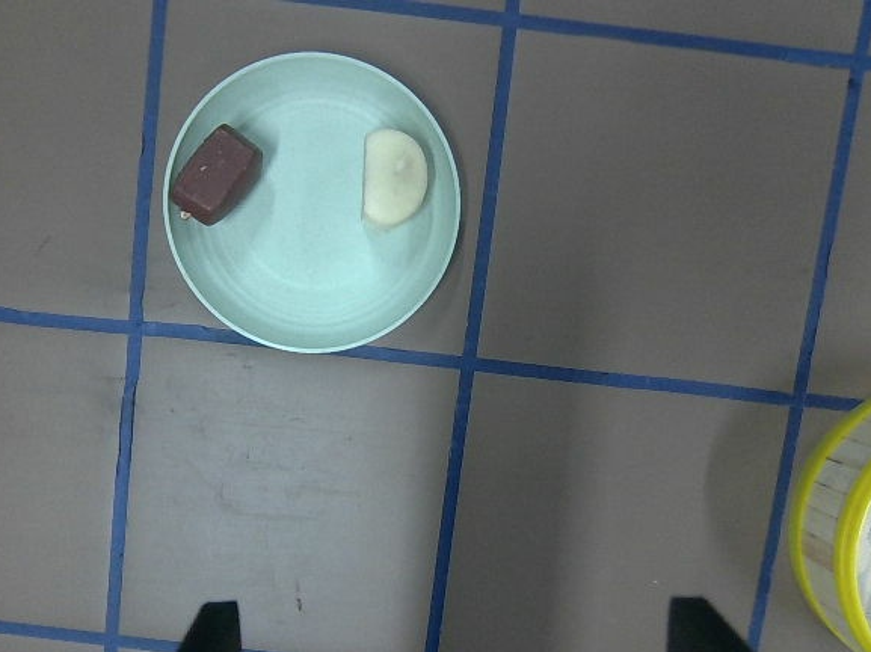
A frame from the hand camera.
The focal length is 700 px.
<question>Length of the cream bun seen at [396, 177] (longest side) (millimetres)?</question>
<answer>around 62 mm</answer>
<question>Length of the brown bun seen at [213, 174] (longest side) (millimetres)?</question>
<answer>around 63 mm</answer>
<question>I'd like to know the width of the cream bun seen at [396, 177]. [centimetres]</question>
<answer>around 4.3 cm</answer>
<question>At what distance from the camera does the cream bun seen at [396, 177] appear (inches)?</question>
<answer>around 17.9 in</answer>
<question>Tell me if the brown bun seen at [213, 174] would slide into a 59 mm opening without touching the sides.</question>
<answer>yes</answer>
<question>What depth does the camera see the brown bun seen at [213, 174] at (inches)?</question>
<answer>around 17.7 in</answer>
